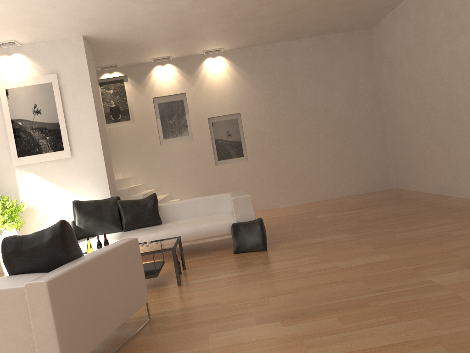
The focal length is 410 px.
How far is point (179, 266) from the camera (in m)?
4.943
